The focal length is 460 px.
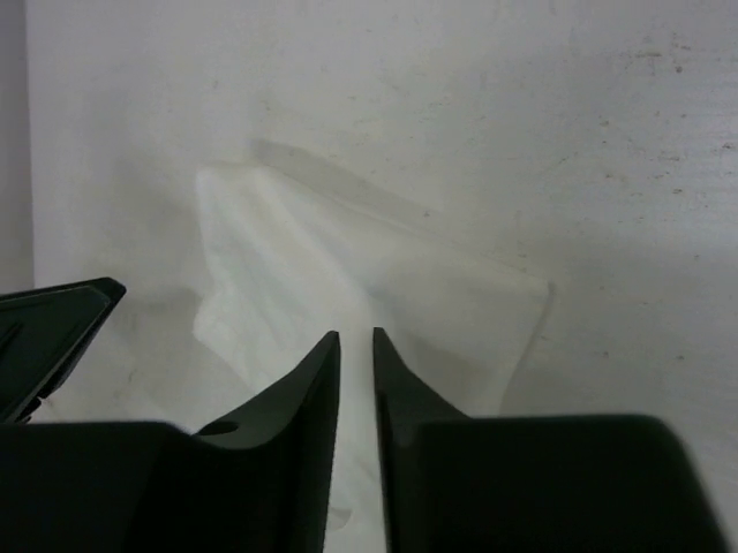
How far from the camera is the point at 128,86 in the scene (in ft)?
1.062

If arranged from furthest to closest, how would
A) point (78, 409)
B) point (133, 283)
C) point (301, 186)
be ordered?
point (78, 409) → point (133, 283) → point (301, 186)

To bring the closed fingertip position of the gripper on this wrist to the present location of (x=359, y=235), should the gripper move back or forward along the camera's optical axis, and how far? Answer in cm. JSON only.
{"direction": "forward", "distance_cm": 2.7}

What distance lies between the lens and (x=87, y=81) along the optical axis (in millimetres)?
374

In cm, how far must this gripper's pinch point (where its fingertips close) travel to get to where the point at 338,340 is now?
1.2

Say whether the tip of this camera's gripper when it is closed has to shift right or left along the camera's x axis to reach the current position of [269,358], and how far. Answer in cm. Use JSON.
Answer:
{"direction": "left", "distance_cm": 4.3}

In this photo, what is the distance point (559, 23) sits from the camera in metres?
0.134

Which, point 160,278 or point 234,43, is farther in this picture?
point 160,278

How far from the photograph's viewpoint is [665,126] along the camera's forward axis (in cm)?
12.0

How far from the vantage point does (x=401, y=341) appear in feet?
0.566

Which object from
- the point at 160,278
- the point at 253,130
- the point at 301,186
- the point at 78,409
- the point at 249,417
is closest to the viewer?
the point at 249,417

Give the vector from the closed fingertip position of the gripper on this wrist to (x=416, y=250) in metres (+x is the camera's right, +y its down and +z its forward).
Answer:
(0.022, -0.030, 0.017)

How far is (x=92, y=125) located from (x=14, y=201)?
280mm

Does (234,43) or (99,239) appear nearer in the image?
(234,43)

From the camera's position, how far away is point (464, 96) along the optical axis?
6.16 inches

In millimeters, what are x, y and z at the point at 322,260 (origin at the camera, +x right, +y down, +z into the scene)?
(-20, -8, 185)

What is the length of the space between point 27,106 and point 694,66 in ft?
1.985

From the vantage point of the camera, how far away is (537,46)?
0.139 meters

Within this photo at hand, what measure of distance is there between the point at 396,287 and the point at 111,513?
143mm

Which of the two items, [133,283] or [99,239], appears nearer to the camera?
[133,283]

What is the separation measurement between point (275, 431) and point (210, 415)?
0.238 m

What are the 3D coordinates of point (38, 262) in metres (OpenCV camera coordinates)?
(-0.376, -0.021, 0.507)

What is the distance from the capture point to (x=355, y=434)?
18.8cm

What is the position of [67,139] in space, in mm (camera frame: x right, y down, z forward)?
(-281, -131, 416)

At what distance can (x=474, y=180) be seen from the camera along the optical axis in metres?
0.156

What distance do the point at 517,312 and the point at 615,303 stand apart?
3.0 centimetres

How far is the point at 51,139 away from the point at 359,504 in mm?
463
